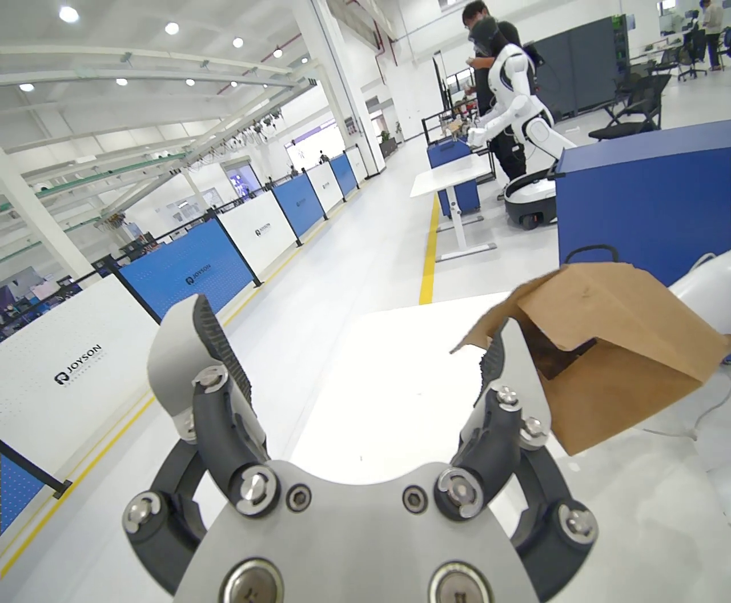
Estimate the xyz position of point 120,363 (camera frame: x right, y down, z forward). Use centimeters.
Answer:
(-208.0, 48.0, 231.5)

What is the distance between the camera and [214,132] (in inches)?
241.37

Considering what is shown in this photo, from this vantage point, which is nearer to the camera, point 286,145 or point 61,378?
point 61,378

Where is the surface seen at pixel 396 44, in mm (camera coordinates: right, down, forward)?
(978, -6495, 6336)

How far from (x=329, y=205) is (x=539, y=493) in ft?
19.84

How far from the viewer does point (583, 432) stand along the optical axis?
0.14m

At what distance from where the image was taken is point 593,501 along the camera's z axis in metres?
0.30

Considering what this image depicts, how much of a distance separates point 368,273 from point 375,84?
6873 mm

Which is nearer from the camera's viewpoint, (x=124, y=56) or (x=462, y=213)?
(x=462, y=213)

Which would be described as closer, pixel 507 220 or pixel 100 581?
pixel 100 581

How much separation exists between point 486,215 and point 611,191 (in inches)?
84.84

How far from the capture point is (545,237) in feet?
6.57

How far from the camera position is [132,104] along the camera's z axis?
4848mm

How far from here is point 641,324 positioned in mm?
121

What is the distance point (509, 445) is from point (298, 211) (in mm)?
5175

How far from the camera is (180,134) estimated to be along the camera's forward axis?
6069 millimetres

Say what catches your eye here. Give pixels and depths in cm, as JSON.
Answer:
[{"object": "blue cabinet", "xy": [639, 194], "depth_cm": 71.2}, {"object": "carton", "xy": [605, 354], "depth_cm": 13.9}]

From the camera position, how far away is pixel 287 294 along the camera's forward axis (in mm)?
3158
